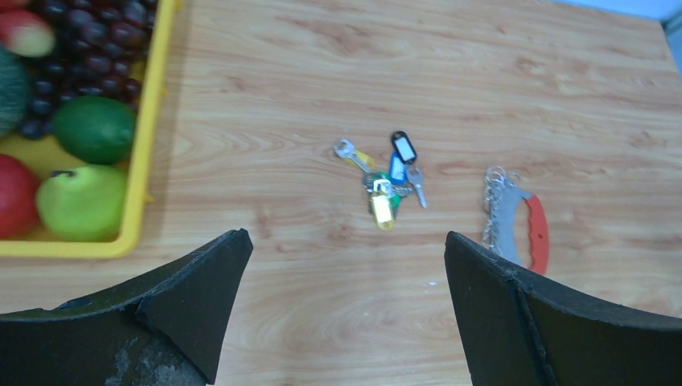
[request] would 40cm of forward travel leave the gripper short of the key at (415,178)
[reply] No
[request] If I wanted my jaws lined up with the key at (415,178), how far would I slide sideways?
[reply] 8.8cm to the right
